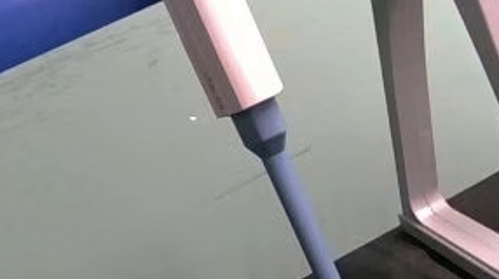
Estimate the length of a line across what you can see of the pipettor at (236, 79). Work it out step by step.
Real span ≈ 2.4 cm
Endpoints: (207, 93), (273, 62)
Apparent span = √((273 - 207)² + (93 - 62)²) = 73 px
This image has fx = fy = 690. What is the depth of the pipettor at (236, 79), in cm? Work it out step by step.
Distance from the camera = focal length · real span / apparent span = 690 · 2.4 / 73 = 22.7 cm
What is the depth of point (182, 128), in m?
0.68
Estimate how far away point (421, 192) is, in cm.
41.2
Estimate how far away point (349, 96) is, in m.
0.73
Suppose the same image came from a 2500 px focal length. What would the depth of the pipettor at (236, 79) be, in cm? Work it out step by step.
Distance from the camera = focal length · real span / apparent span = 2500 · 2.4 / 73 = 82.2 cm
